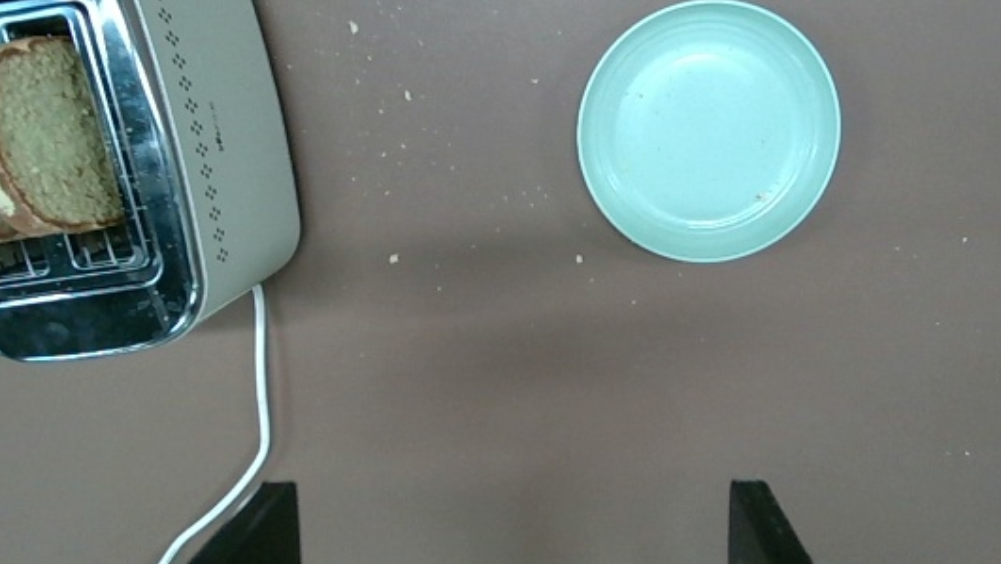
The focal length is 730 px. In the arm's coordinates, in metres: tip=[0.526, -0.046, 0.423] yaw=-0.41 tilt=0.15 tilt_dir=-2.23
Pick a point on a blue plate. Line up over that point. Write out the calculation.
Blue plate: at (709, 125)
Going straight down, the gripper lands at: (568, 171)
Offset right in the image ≈ 0.109 m
Offset up in the image ≈ 0.034 m
Image right, in the arm's axes = (cos(yaw), sin(yaw)) = (cos(-0.41), sin(-0.41)) = (0.917, -0.399)
Image up, in the arm's axes = (-sin(yaw), cos(yaw)) = (0.399, 0.917)
Move = offset right * image right + offset up * image up = 0.109 * (0.917, -0.399) + 0.034 * (0.399, 0.917) = (0.114, -0.012) m
Target = tip + move = (0.526, -0.046) + (0.114, -0.012) = (0.640, -0.058) m
Distance to move = sqrt(0.114^2 + (-0.012)^2) = 0.115 m
Lined up already (within 0.02 m)? 0.115 >= 0.02, so no
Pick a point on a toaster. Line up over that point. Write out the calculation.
Toaster: at (161, 23)
Going straight down, the gripper lands at: (568, 171)
Offset right in the image ≈ -0.228 m
Offset up in the image ≈ 0.115 m
Image right, in the arm's axes = (cos(yaw), sin(yaw)) = (cos(-0.41), sin(-0.41)) = (0.917, -0.399)
Image up, in the arm's axes = (-sin(yaw), cos(yaw)) = (0.399, 0.917)
Move = offset right * image right + offset up * image up = -0.228 * (0.917, -0.399) + 0.115 * (0.399, 0.917) = (-0.163, 0.196) m
Target = tip + move = (0.526, -0.046) + (-0.163, 0.196) = (0.363, 0.150) m
Distance to move = sqrt((-0.163)^2 + 0.196^2) = 0.255 m
Lined up already (within 0.02 m)? 0.255 >= 0.02, so no
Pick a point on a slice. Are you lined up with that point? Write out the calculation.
Slice: at (34, 172)
Going straight down, the gripper lands at: (568, 171)
Offset right in the image ≈ -0.270 m
Offset up in the image ≈ 0.040 m
Image right, in the arm's axes = (cos(yaw), sin(yaw)) = (cos(-0.41), sin(-0.41)) = (0.917, -0.399)
Image up, in the arm's axes = (-sin(yaw), cos(yaw)) = (0.399, 0.917)
Move = offset right * image right + offset up * image up = -0.270 * (0.917, -0.399) + 0.040 * (0.399, 0.917) = (-0.232, 0.144) m
Target = tip + move = (0.526, -0.046) + (-0.232, 0.144) = (0.294, 0.098) m
Distance to move = sqrt((-0.232)^2 + 0.144^2) = 0.273 m
Lined up (within 0.02 m)? 0.273 >= 0.02, so no
